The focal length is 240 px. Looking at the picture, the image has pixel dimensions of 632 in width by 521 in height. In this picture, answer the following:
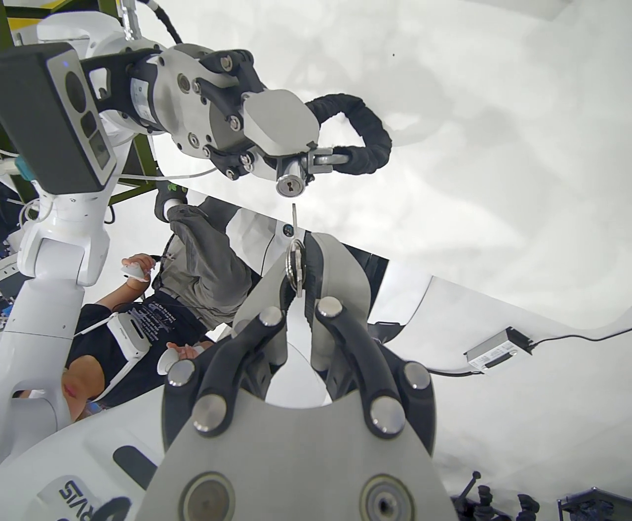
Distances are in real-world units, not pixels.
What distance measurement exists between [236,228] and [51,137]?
133.4cm

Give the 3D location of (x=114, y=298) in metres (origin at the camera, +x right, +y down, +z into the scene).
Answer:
(-0.675, 0.160, 0.813)

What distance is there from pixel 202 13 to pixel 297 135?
17.00 inches

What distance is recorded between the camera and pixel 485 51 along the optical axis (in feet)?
0.833

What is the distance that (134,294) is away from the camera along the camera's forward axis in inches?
33.84

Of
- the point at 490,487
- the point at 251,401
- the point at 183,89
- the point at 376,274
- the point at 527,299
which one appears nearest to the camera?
the point at 251,401

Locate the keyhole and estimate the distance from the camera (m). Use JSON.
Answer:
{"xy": [289, 185], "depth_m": 0.166}

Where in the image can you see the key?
[294, 222]

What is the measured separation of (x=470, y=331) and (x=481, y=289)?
948 millimetres

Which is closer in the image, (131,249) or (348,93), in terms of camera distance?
(348,93)

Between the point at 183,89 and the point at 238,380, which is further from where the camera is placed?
the point at 183,89

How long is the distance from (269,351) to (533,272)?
459 mm

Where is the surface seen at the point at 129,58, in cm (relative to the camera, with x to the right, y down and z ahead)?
(-12.6, -14.0, 15.6)

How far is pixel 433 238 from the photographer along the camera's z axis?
395 millimetres

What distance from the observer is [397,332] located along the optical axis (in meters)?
0.903

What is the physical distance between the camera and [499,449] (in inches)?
57.17

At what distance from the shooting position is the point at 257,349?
0.075m

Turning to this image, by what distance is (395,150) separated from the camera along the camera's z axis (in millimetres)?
354

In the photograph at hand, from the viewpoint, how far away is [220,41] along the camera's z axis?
0.385 metres
